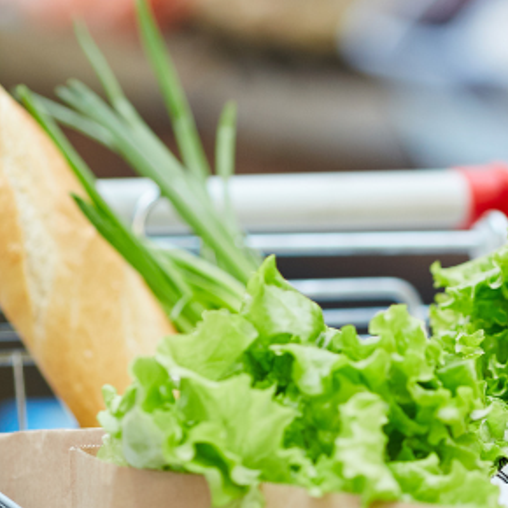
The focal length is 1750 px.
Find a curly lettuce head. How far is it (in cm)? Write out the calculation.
Pixel: (303, 414)
Opposite edges: (107, 403), (482, 424)
Span in pixels = √((482 - 107)² + (424 - 403)²) = 376 px
True span ≈ 15.3 cm
Depth = focal length · true span / span in pixels = 1750 · 15.3 / 376 = 71.2 cm
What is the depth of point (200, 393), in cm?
69.9
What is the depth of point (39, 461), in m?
0.766
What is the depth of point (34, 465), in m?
0.768
